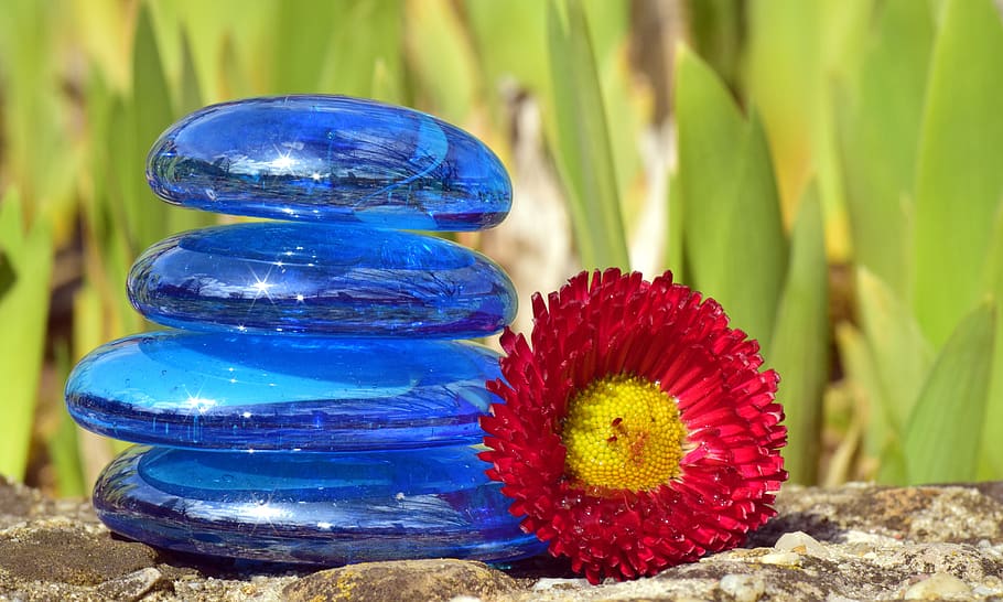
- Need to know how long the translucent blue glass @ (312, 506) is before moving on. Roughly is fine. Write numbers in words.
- fifty-nine millimetres
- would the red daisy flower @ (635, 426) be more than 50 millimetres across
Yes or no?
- no
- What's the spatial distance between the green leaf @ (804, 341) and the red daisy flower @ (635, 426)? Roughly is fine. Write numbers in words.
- ninety-nine millimetres
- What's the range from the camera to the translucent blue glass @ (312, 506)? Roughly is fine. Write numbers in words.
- two hundred twenty-seven millimetres
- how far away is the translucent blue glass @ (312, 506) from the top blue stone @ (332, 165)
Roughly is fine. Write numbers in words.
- forty-four millimetres
